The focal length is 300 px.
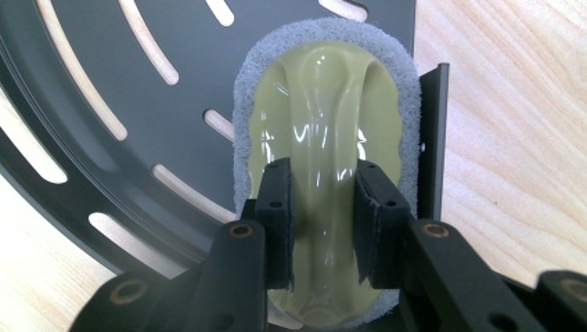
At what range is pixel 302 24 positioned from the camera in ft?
0.399

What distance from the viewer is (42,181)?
133mm

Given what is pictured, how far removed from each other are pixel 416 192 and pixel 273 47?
82mm

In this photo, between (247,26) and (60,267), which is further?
(60,267)

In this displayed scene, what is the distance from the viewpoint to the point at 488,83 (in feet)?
0.485

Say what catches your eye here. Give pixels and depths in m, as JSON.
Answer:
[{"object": "scrubber", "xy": [326, 125], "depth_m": 0.091}, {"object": "dark tray", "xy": [104, 83], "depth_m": 0.155}]

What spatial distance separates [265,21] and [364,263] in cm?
12.2

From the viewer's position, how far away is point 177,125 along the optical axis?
0.511 feet

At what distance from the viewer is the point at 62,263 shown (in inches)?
6.64

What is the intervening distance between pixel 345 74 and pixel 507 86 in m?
0.105

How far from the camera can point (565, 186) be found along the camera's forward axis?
15.3 cm

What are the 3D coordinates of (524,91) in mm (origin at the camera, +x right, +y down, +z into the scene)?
(114, -36, 148)

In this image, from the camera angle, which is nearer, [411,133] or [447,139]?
[411,133]

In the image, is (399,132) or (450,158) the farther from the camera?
(450,158)

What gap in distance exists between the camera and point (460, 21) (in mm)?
144

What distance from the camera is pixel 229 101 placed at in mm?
153

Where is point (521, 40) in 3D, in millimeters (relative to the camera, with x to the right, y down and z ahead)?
(110, -61, 144)

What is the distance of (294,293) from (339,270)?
0.016 m
